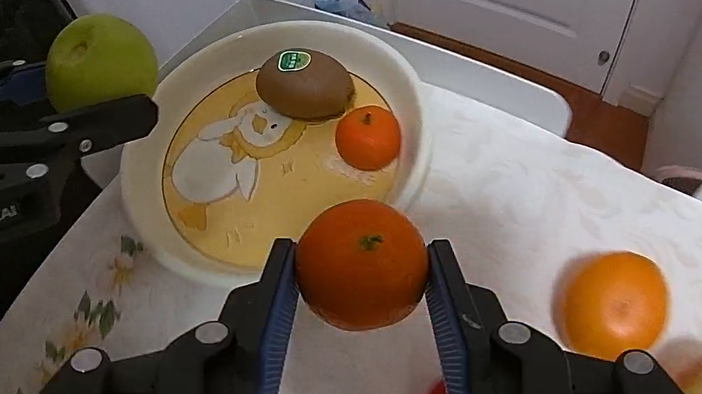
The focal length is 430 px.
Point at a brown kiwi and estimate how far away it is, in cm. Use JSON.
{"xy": [304, 86], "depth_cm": 26.1}
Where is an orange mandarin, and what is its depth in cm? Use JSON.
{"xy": [363, 263], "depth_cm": 9.8}
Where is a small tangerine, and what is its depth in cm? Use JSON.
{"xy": [368, 138], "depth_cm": 23.9}
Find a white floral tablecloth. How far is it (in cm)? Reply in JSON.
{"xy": [530, 200], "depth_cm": 23.5}
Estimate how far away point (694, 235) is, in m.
0.200
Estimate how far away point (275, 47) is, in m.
0.311
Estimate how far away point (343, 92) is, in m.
0.269
